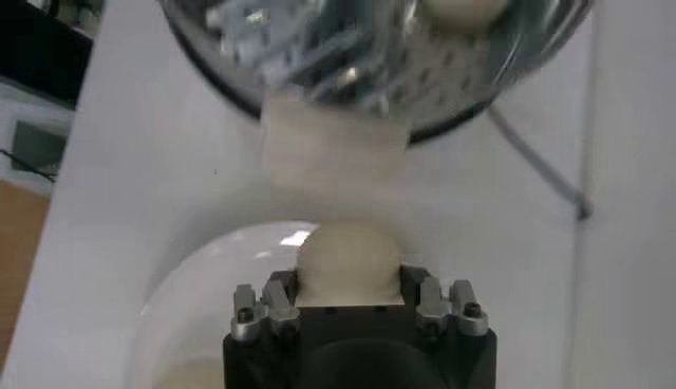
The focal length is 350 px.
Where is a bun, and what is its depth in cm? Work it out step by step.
Position in the image: (349, 260)
Opposite edges: (297, 264), (400, 264)
Size in pixels = 400 - 297 = 103 px
Actual size ≈ 6.8 cm
Distance = focal length · actual size / size in pixels = 350 · 6.8 / 103 = 23.1 cm
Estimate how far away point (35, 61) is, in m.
0.728
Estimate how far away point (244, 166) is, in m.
0.402
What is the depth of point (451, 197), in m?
0.422
